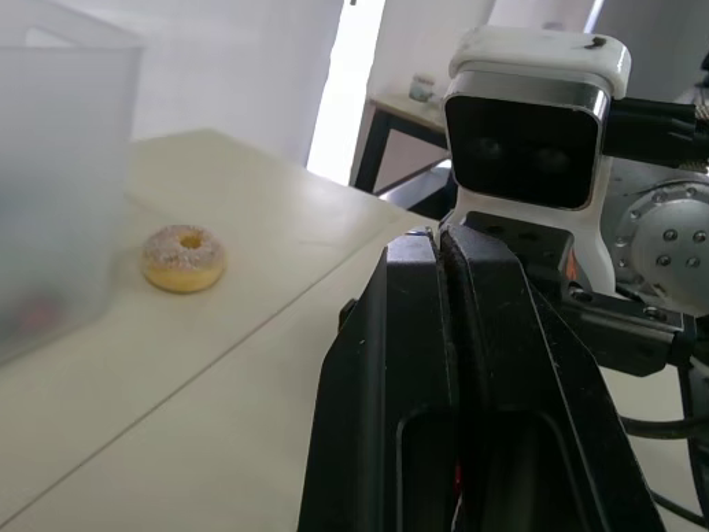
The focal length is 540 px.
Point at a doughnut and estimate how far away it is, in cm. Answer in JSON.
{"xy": [184, 258], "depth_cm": 48.5}
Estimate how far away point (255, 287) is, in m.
0.53
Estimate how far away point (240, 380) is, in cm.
41.3
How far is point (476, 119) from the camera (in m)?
0.15
